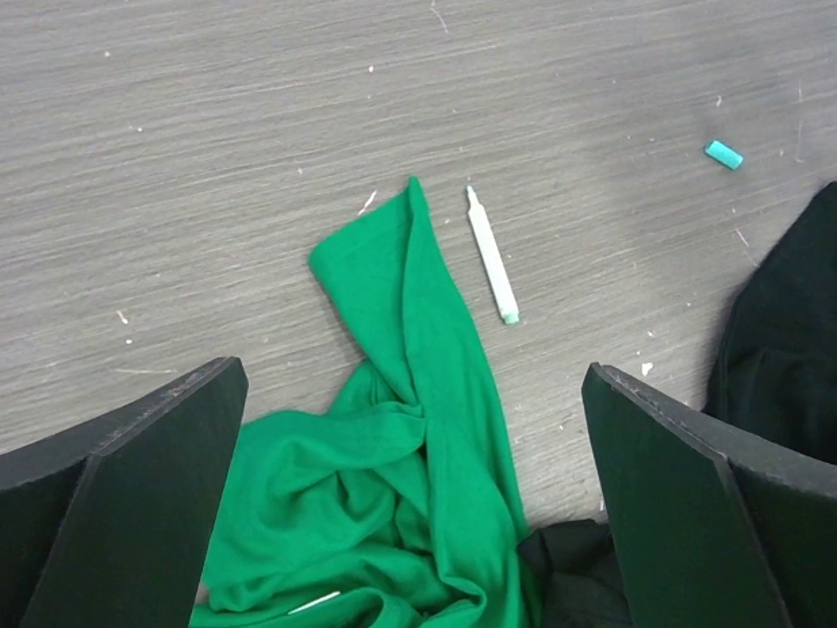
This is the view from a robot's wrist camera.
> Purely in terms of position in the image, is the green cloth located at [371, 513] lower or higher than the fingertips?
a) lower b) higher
a
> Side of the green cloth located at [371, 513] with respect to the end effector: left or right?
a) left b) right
a
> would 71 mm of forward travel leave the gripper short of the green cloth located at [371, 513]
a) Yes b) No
b
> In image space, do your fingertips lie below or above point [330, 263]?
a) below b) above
a
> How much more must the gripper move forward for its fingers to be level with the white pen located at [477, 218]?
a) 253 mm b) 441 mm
a
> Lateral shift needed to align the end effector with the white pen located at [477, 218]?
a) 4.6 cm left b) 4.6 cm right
b
